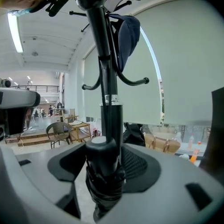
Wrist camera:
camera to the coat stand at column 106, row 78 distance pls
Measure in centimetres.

13.5

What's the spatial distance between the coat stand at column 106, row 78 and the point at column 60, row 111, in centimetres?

328.1

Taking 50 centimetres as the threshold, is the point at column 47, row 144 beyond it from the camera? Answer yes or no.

yes

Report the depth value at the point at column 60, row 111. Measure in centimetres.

250.2

